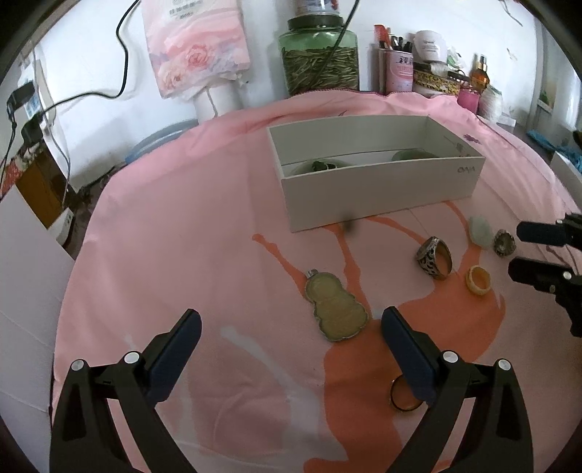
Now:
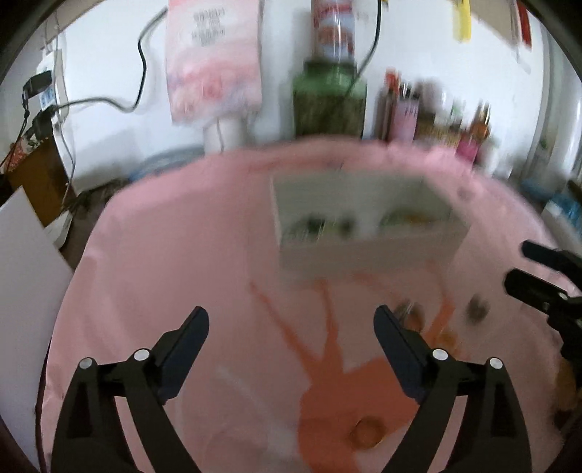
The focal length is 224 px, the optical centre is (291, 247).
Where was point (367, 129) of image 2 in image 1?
[363, 83]
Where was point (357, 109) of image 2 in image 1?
[349, 60]
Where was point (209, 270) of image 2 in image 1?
[211, 228]
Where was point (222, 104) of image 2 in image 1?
[210, 70]
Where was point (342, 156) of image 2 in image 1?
[341, 106]
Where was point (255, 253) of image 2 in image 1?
[259, 204]
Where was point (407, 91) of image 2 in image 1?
[399, 42]
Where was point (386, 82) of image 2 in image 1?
[376, 36]
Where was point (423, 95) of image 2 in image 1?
[416, 44]
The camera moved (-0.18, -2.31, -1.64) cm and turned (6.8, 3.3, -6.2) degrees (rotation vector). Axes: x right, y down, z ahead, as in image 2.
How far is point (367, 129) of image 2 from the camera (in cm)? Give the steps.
In image 1: (363, 83)
Lens distortion: too large to triangulate
Estimated depth ≈ 40.0 cm
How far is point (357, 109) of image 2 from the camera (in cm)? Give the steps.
In image 1: (349, 60)
Lens distortion: too large to triangulate
Estimated depth ≈ 28.7 cm
